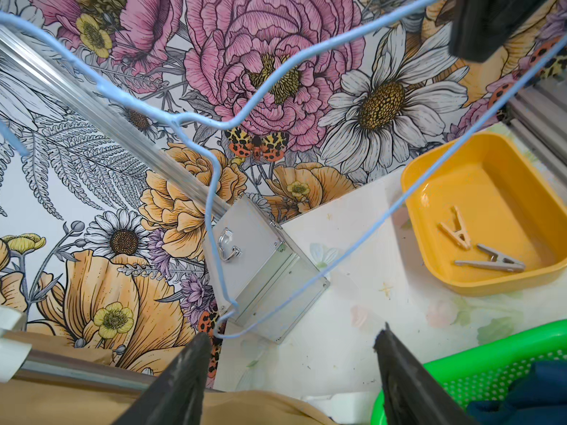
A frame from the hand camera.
Query: How far do the arm's fingertips sit from the yellow tray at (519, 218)? Tell me briefly.
Result: Around 0.430 meters, I'd say.
Query: how much left or right till im lined up with the beige clothespin at (461, 238)
Tell me briefly.
Result: Something like 0.269 meters right.
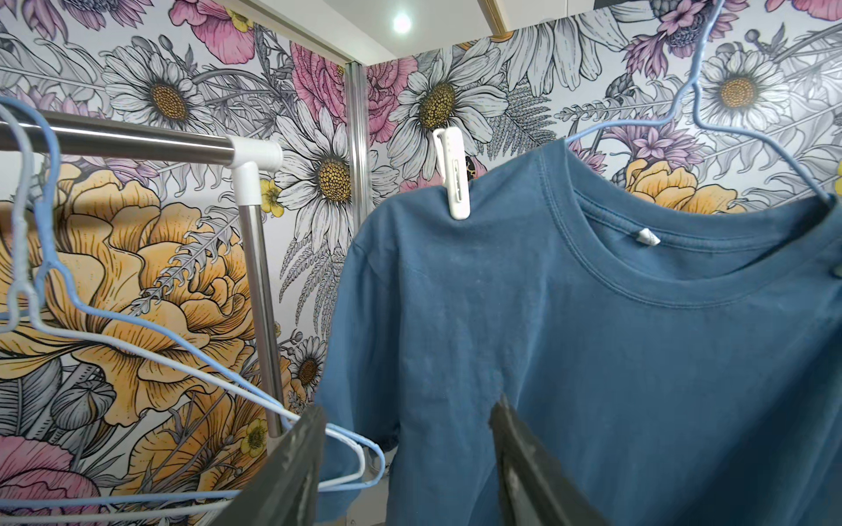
Query: How far do the arm's fingertips sit from the dark navy cloth t-shirt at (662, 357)? Tell me briefly.
Result: Around 0.210 meters, I'd say.
